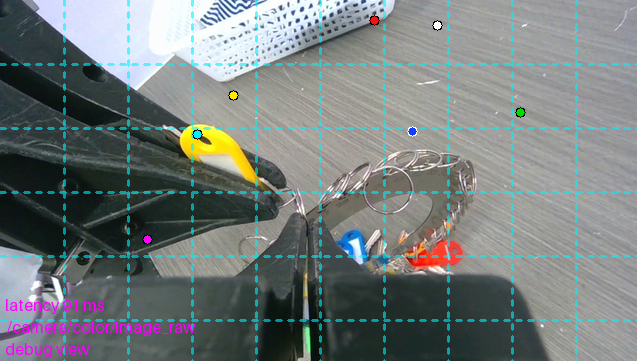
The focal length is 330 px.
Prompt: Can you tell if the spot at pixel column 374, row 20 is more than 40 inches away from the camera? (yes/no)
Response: no

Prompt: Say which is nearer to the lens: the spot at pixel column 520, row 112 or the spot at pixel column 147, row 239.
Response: spot at pixel column 147, row 239

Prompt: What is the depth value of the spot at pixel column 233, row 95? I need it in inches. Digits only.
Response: 18.8

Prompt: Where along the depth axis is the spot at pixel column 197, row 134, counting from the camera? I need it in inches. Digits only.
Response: 4.1

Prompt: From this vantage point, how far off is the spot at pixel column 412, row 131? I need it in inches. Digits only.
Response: 13.7

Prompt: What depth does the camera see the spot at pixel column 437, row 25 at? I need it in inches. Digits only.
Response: 15.9

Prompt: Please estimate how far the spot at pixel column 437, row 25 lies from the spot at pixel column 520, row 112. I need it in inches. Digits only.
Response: 6.4

